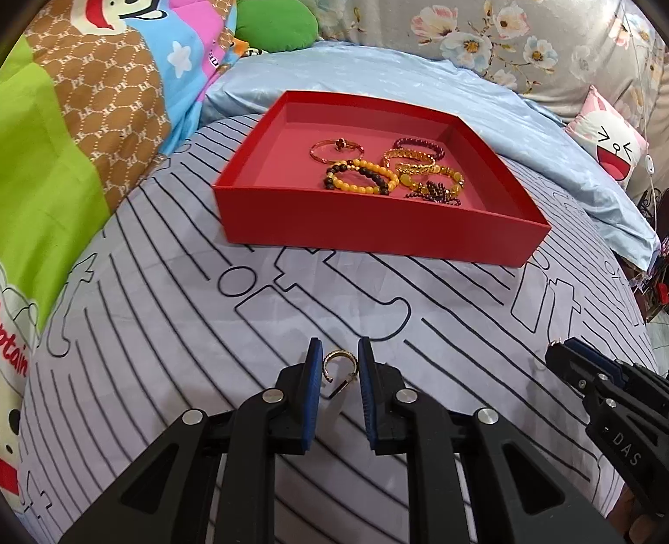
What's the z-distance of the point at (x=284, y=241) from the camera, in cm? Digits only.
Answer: 17.9
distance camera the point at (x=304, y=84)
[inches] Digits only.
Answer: 13.7
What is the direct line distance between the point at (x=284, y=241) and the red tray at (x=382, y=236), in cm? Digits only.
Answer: 6.5
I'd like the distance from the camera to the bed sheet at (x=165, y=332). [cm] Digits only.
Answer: 13.6
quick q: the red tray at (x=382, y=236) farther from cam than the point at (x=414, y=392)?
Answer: Yes
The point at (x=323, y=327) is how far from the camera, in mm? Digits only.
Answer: 151
